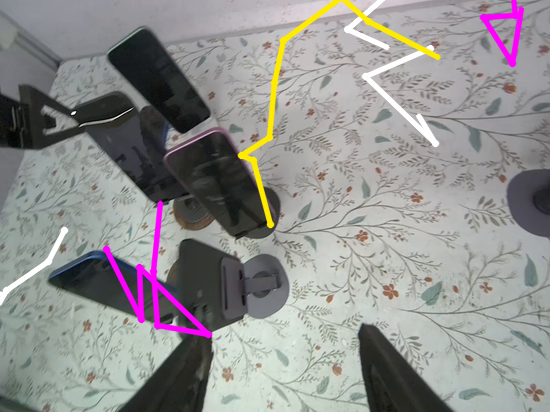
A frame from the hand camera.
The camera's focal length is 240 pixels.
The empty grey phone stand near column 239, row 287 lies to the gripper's left.
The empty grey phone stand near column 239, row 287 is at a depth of 10.6 in.
